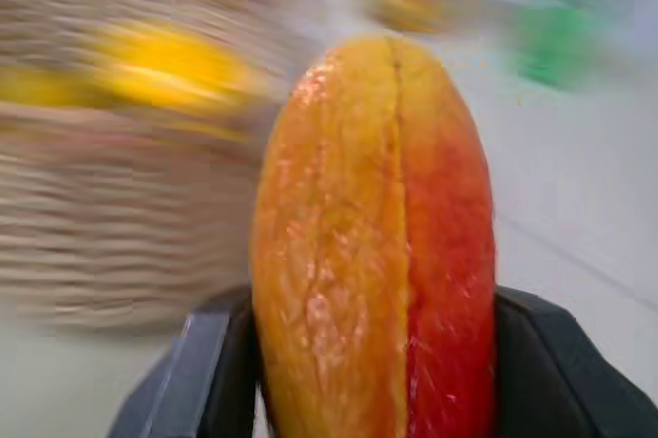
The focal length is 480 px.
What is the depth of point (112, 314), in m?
0.18
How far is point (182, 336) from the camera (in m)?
0.07
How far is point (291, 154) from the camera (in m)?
0.08
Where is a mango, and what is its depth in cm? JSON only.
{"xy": [371, 237], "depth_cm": 6.9}
